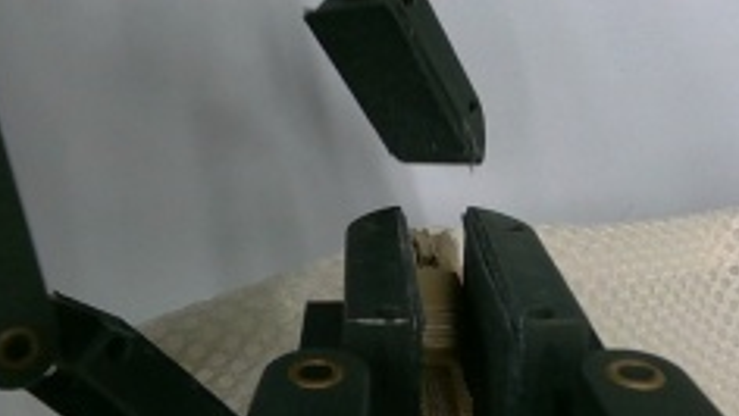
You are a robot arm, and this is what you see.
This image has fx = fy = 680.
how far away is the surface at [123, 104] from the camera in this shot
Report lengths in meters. approx. 0.181 meters
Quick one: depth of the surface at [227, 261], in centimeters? approx. 16.6 centimeters
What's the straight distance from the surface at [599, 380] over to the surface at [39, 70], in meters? approx. 0.171 meters
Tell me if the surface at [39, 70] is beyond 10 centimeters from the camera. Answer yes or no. yes
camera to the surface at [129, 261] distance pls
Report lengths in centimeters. approx. 16.6 centimeters
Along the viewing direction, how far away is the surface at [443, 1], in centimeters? approx. 19.5 centimeters
